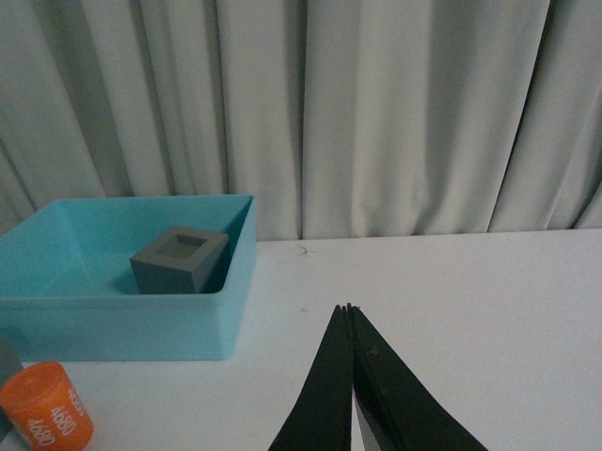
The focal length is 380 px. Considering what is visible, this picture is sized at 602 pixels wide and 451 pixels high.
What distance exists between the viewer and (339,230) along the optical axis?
0.646 m

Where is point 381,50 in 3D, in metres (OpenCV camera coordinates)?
(0.104, -0.235, 0.486)

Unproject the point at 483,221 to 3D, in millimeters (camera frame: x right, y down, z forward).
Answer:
(313, -15, 641)

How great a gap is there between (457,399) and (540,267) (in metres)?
0.304

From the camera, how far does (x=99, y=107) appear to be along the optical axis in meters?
0.540

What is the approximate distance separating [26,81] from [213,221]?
0.307 m

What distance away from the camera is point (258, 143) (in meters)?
0.547

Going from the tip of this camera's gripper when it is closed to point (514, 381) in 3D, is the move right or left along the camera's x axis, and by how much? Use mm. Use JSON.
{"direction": "right", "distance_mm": 221}

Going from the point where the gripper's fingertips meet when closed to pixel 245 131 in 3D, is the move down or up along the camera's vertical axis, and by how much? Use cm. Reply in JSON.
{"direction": "up", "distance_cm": 16.3}

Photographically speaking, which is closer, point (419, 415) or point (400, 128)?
point (419, 415)

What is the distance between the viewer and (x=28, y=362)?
0.437 meters

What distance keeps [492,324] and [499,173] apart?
0.818ft

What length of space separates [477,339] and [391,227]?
250mm

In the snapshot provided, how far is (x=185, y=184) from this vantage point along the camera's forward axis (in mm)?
586

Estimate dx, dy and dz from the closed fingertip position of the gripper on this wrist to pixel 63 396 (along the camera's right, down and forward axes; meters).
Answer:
(-0.209, 0.118, 0.214)

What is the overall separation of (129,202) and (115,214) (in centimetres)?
3.5

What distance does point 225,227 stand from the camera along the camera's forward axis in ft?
1.938

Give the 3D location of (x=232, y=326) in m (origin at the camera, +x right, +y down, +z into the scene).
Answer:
(-0.078, 0.109, 0.423)

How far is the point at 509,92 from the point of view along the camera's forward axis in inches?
20.27

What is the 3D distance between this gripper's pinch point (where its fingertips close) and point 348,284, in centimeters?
45.4

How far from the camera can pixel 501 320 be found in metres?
0.476

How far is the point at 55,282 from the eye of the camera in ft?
1.833

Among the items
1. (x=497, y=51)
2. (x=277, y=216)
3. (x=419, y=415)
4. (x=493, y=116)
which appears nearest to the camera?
(x=419, y=415)

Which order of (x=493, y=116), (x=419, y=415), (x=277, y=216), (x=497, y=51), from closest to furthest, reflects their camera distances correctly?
1. (x=419, y=415)
2. (x=497, y=51)
3. (x=493, y=116)
4. (x=277, y=216)

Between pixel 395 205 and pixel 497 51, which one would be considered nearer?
pixel 497 51

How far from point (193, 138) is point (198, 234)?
143mm
